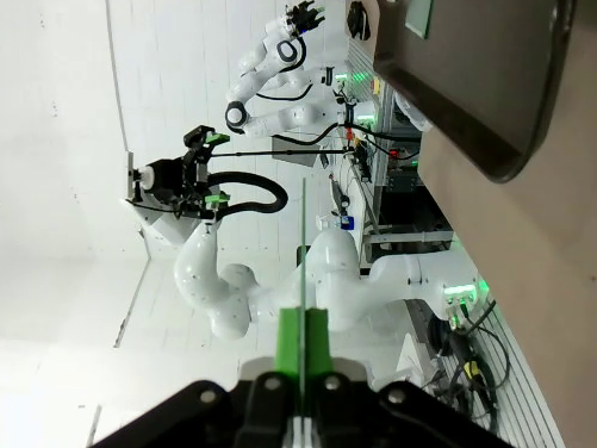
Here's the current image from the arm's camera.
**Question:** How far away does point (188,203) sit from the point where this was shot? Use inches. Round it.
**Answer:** approximately 27in

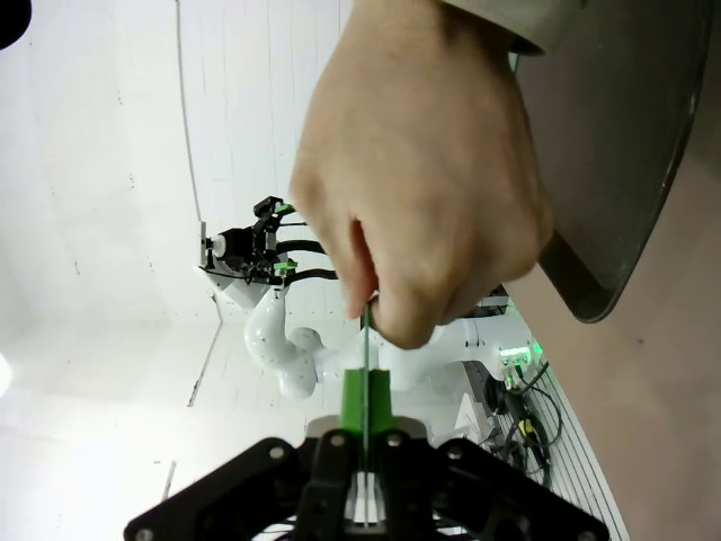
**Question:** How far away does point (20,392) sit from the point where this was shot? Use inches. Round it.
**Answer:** approximately 108in

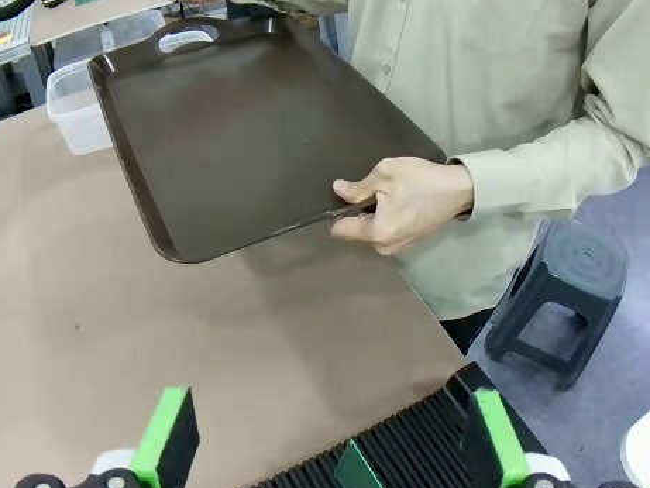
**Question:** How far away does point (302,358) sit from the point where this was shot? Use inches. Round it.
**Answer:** approximately 22in

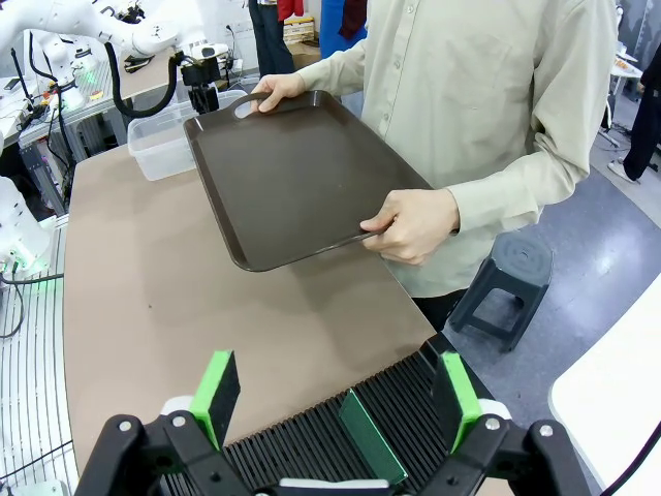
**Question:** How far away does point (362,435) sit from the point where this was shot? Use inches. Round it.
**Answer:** approximately 16in

